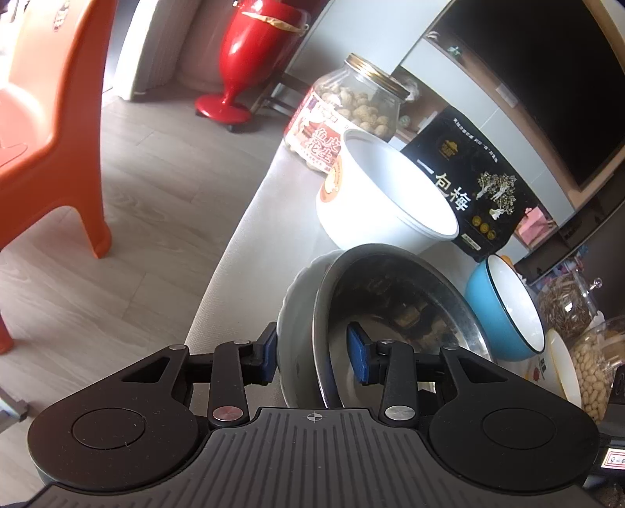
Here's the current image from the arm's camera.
The depth of point (x=396, y=78) is 130.7cm.
The vector from point (x=337, y=54) to point (x=107, y=117) has a length of 105.7cm.
Measured point to point, point (x=396, y=78) and point (x=434, y=194) are 137.1cm apart.
